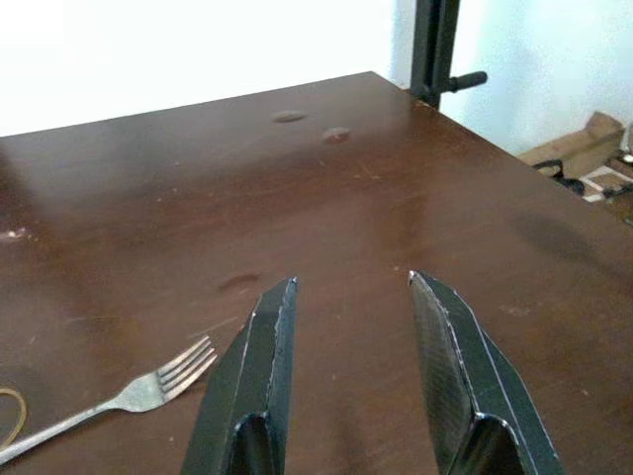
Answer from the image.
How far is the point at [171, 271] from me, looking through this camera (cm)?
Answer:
About 32.6 cm from the camera.
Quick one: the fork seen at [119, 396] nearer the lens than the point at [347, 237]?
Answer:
yes
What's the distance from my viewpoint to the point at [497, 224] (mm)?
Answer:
Roughly 339 mm.
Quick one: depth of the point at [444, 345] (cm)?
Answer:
8.2 cm, roughly.
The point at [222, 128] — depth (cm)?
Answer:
Depth: 56.1 cm.
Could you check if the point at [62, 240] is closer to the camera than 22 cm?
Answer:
no
